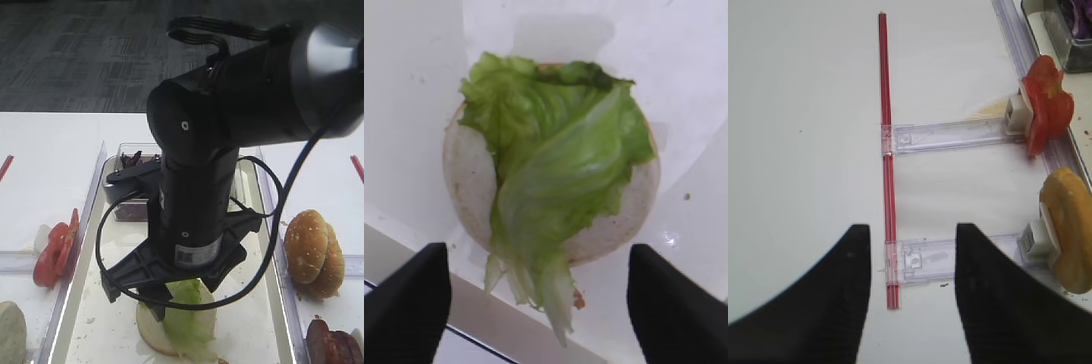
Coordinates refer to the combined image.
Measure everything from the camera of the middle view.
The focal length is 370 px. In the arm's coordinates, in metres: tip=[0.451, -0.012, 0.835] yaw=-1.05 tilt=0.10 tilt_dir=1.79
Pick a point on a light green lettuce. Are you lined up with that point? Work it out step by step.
Light green lettuce: pixel (553, 175)
Going straight down, the gripper lands at: (545, 235)
Gap right in the picture: about 0.002 m
Gap up in the picture: about 0.026 m
Picture right, in the arm's axes = (cos(yaw), sin(yaw)) = (cos(-1.05), sin(-1.05)) = (0.498, -0.867)
Picture up, in the arm's axes = (-sin(yaw), cos(yaw)) = (0.867, 0.498)
Move = gap right * picture right + gap up * picture up = 0.002 * (0.498, -0.867) + 0.026 * (0.867, 0.498) = (0.024, 0.011) m
New position = tip + move = (0.451, -0.012) + (0.024, 0.011) = (0.475, -0.001) m
Length of the move = sqrt(0.024^2 + 0.011^2) = 0.026 m
Lined up (within 0.02 m)? 0.026 >= 0.02, so no
